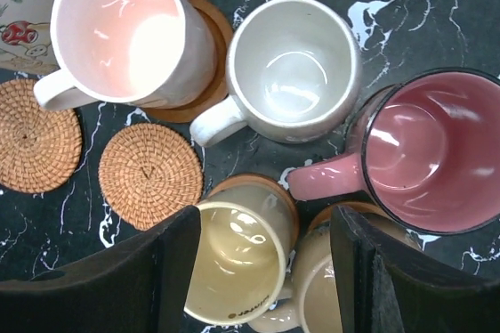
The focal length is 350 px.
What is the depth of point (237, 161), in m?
0.32
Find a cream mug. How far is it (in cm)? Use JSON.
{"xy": [133, 44], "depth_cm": 26.9}
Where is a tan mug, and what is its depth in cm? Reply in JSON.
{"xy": [311, 309], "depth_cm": 24.6}
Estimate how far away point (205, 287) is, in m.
0.25
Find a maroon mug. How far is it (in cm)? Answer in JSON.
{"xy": [439, 147], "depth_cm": 28.3}
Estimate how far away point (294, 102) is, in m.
0.29
